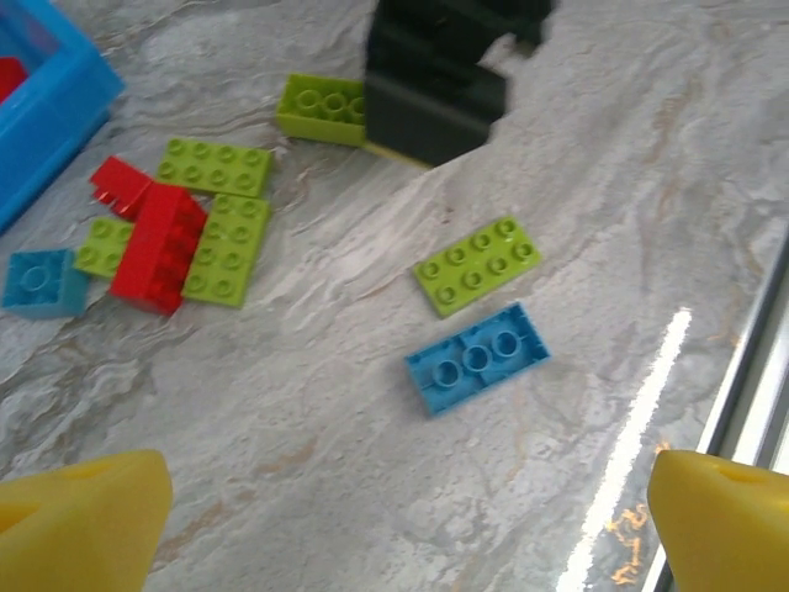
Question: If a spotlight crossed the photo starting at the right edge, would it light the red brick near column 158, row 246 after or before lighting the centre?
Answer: after

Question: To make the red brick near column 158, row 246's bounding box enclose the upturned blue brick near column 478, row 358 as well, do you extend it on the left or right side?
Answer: right

